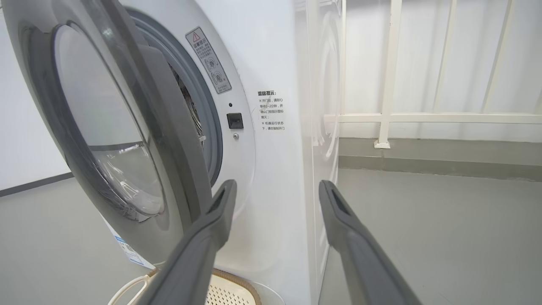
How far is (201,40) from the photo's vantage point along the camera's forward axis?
256 mm

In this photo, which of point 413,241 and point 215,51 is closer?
point 215,51

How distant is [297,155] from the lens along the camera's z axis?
0.255m

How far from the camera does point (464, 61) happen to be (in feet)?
2.639

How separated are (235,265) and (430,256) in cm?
51.3

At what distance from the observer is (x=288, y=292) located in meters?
0.388

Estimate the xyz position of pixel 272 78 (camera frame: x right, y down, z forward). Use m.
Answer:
(0.004, -0.080, 0.226)

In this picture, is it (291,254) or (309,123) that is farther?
(291,254)

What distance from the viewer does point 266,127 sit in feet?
0.834

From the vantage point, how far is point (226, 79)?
267 millimetres

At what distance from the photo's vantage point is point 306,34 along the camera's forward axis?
0.668ft

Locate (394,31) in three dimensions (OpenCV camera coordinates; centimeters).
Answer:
(48.5, -46.4, 77.4)

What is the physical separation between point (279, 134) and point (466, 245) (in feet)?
2.186

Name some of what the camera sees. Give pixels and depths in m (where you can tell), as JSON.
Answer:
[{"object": "grey rubber ring", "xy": [211, 140]}, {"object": "white railing", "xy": [389, 85], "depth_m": 0.848}]

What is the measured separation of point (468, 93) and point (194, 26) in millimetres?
1120

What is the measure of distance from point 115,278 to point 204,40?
735mm

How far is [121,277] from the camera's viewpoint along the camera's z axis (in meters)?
0.603

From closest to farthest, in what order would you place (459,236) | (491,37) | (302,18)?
(302,18)
(459,236)
(491,37)
